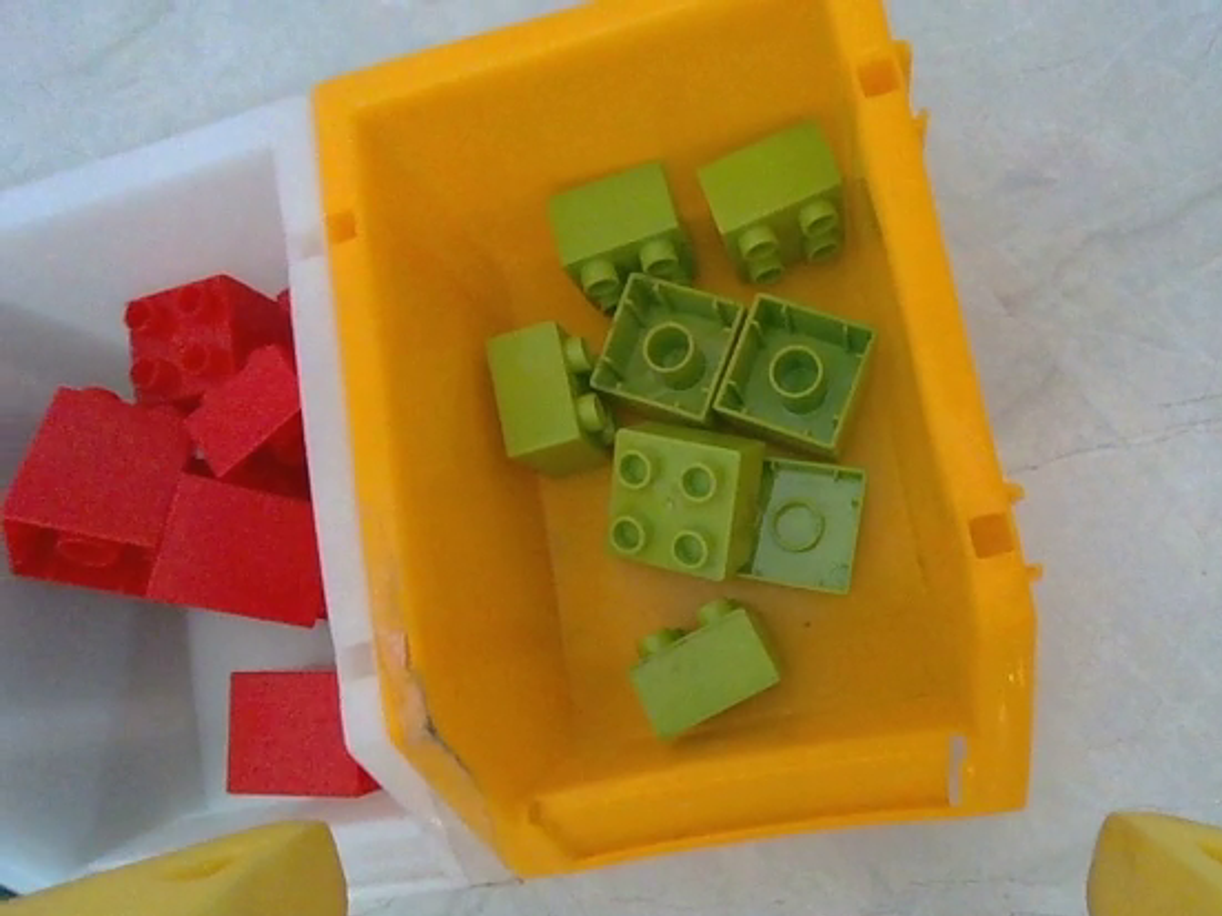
If the image is cropped to the columns between its right edge and the red lego at <282, 741>'s center, is the green lego at <697, 675>'s center inside the crop?
Answer:
yes
Where would the red lego at <282, 741> land, bottom or top, once the image is given a quarter-turn counterclockwise?
Answer:
bottom
